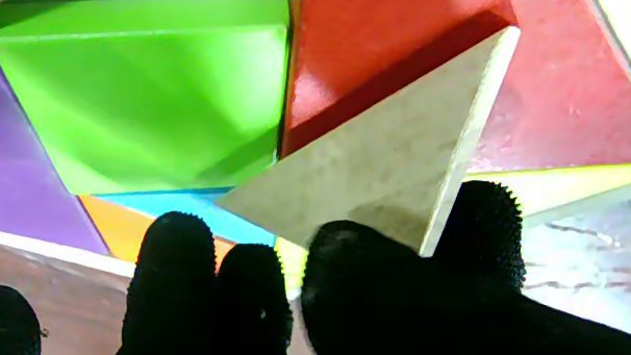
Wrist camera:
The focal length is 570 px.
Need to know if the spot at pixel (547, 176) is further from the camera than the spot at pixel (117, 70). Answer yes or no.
yes

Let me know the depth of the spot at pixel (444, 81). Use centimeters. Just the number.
10.2

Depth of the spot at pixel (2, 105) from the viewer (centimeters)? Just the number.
10.2

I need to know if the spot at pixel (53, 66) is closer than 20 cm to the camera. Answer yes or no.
yes

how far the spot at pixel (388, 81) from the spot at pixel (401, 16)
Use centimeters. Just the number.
1.3

